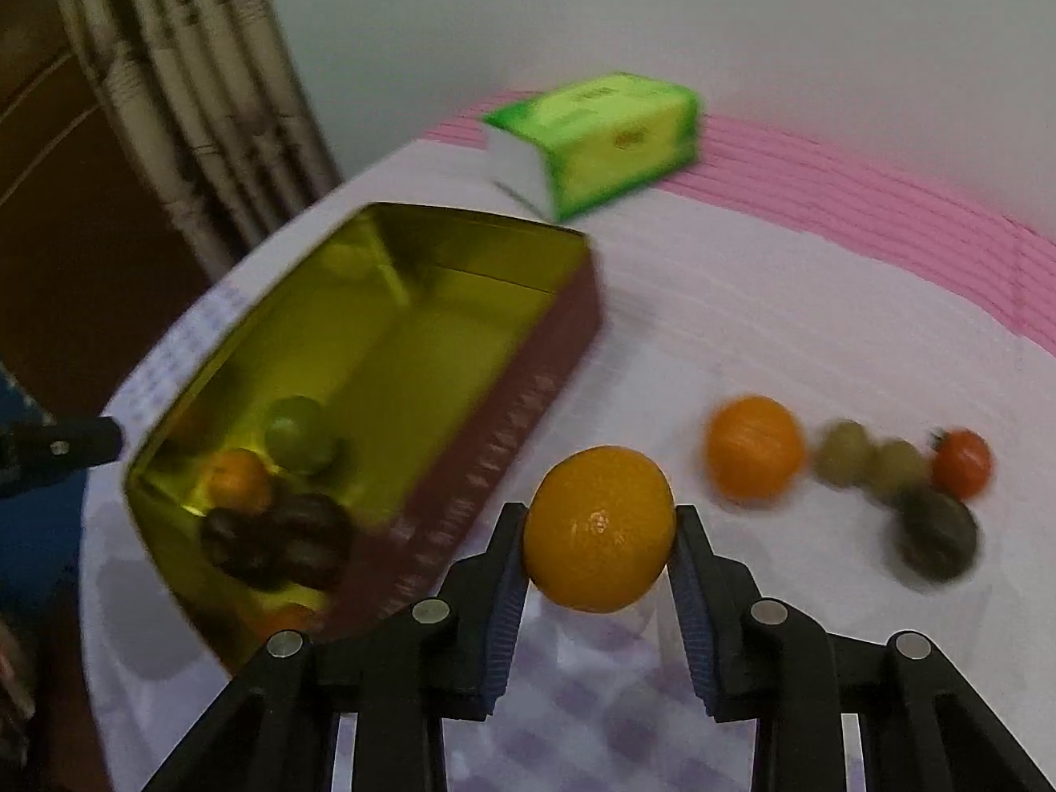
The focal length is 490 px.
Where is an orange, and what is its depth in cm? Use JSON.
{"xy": [598, 529], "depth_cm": 10.2}
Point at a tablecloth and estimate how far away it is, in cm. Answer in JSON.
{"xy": [755, 345], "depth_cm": 23.7}
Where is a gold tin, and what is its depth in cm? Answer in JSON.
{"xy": [466, 284], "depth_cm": 28.7}
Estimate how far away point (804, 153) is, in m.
0.354
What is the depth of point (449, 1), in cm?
46.2
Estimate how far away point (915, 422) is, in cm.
19.8
